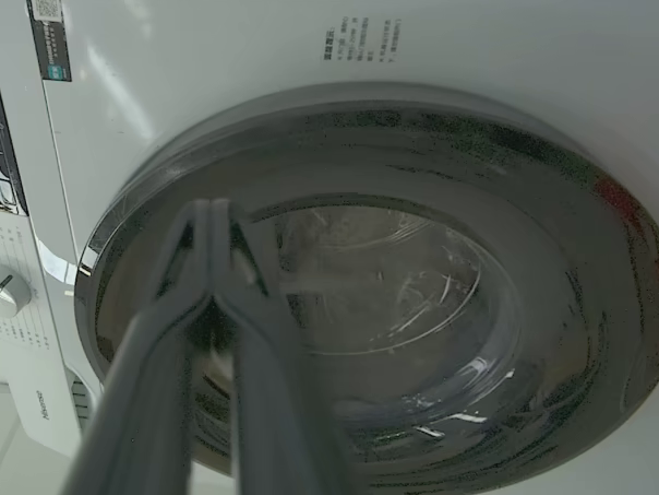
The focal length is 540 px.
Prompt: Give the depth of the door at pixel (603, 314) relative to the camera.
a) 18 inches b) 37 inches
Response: a

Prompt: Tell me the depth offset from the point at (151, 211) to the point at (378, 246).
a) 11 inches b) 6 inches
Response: b

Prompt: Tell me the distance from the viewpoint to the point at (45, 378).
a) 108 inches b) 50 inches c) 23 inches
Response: c

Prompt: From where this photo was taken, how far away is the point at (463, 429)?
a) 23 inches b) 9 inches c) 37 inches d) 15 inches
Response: a

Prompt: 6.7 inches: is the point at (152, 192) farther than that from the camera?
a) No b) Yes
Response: b

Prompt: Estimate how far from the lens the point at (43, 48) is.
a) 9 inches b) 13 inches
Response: b

